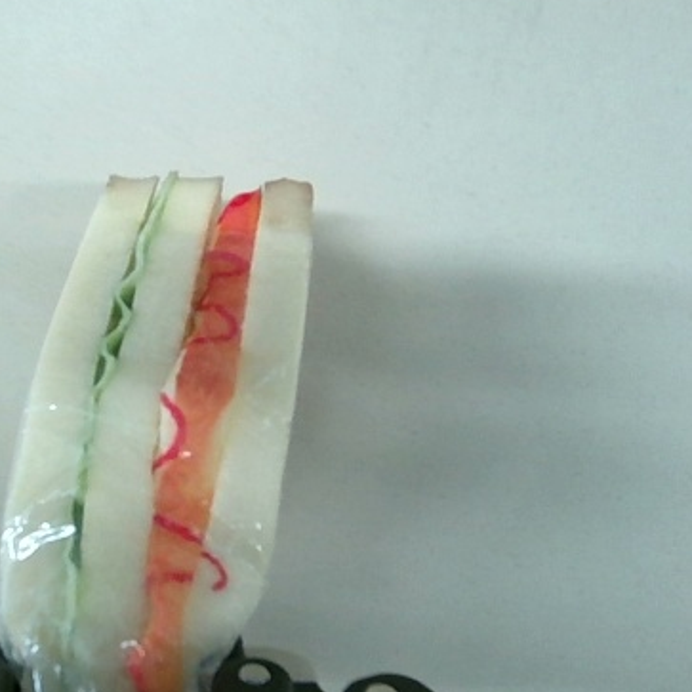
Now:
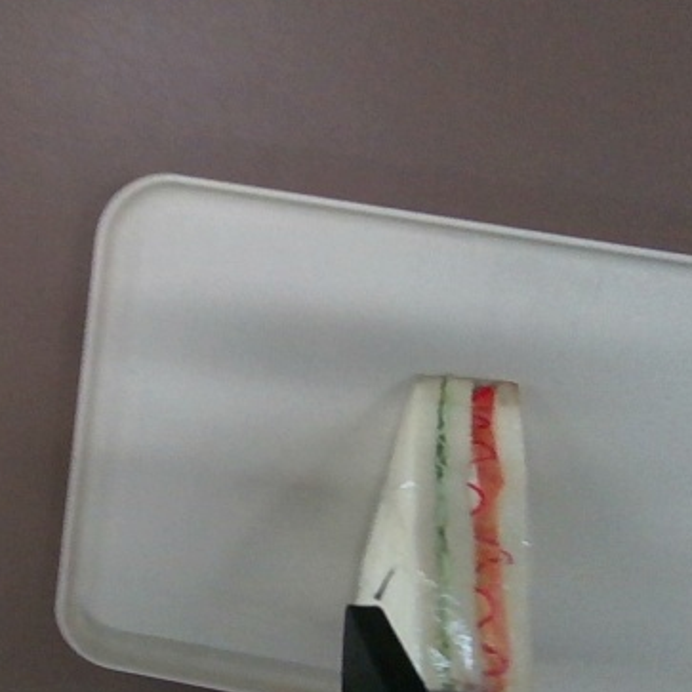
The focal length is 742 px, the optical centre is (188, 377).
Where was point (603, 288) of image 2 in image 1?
[547, 11]
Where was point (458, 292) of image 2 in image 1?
[288, 29]
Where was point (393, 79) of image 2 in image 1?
out of view
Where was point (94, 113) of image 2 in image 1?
out of view
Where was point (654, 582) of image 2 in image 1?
[629, 538]
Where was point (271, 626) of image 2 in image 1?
hidden
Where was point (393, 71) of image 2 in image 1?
out of view
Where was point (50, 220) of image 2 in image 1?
out of view
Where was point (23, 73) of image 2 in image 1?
out of view
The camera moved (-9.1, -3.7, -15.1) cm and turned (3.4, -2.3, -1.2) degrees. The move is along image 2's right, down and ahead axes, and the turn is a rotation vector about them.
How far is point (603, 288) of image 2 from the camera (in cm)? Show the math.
Match in image 1: (547, 11)
Lens distortion: small
Corrected for the turn = (547, 11) rotated by (-3.4, 2.3, 1.2) degrees = (581, 65)
Shift in y = 65 - 288 = -223 px
Pixels from centre = 65 - 377 = -312 px
Depth = (focal length * move down - pixels from centre * move ahead) / shift = (742 * (-3.7) - (-312) * (-15.1)) / (-223) = (-2745.4 - 4711.2) / (-223) = -7456.6 / (-223) = 33.4 cm
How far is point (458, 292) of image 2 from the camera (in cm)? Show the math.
Match in image 1: (288, 29)
Lens distortion: small
Corrected for the turn = (288, 29) rotated by (-3.4, 2.3, 1.2) degrees = (322, 82)
Shift in y = 82 - 292 = -210 px
Pixels from centre = 82 - 377 = -295 px
Depth = (focal length * move down - pixels from centre * move ahead) / shift = (742 * (-3.7) - (-295) * (-15.1)) / (-210) = (-2745.4 - 4454.5) / (-210) = -7199.9 / (-210) = 34.3 cm
